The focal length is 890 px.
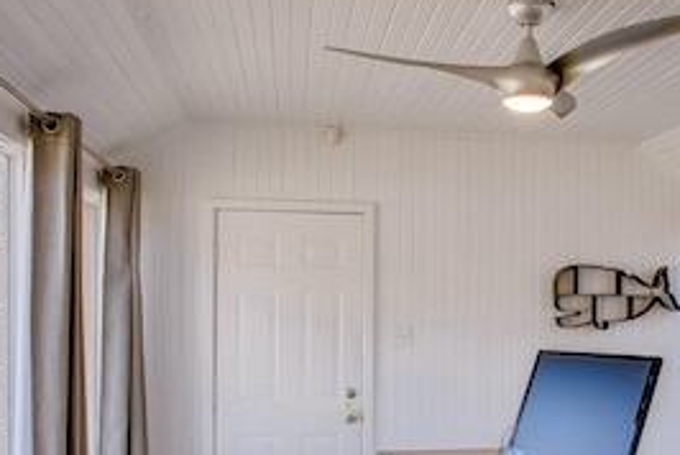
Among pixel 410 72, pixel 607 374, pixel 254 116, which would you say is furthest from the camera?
pixel 254 116

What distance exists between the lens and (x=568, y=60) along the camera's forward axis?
104 inches

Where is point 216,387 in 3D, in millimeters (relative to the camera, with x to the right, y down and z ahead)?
(-648, 867, 4914)

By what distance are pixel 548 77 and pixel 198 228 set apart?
8.83 feet

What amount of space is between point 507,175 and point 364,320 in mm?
1165

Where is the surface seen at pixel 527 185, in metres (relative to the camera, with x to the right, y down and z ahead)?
(1.08, -0.25, 5.07)

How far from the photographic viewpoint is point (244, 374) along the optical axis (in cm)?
493

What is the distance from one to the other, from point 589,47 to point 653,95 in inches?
67.4

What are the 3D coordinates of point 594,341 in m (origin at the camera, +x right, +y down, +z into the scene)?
(1.48, 0.65, 4.99)

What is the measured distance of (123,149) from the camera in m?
4.95

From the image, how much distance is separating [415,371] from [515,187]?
3.93ft

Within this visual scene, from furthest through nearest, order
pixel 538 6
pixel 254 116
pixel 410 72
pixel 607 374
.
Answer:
pixel 254 116, pixel 410 72, pixel 538 6, pixel 607 374

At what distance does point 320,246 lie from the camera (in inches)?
197

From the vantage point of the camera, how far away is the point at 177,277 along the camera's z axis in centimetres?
497

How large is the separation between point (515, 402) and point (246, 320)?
5.10ft

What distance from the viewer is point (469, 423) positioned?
4.92m

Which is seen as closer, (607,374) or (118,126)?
(607,374)

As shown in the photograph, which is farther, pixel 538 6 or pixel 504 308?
pixel 504 308

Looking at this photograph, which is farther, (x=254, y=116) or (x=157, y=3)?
(x=254, y=116)

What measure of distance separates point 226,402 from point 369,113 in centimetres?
172

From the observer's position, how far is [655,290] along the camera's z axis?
4.97 metres

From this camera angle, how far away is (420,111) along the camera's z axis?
181 inches

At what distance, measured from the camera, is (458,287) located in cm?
499
